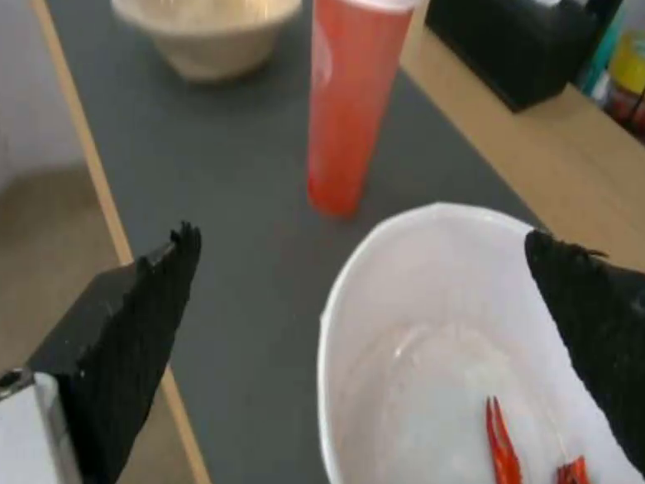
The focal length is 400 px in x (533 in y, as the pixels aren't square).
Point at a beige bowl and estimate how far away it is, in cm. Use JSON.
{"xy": [213, 8], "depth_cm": 51.3}
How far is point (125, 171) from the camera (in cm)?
40.7
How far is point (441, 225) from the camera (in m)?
0.307
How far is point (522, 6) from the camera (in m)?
0.522
